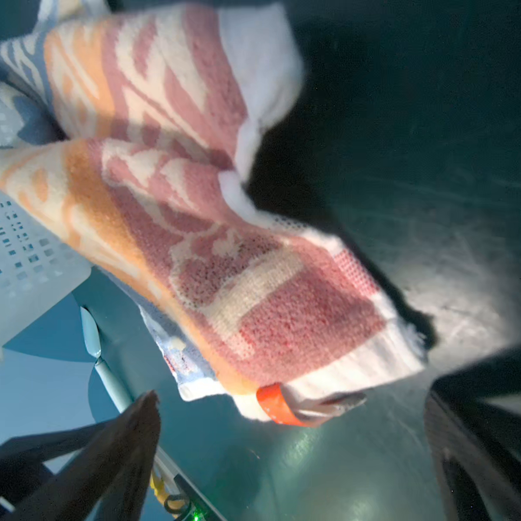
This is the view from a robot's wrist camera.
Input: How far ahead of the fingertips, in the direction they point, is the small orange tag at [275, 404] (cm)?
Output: I'd say 1.1 cm.
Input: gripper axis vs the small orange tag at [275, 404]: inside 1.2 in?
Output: yes
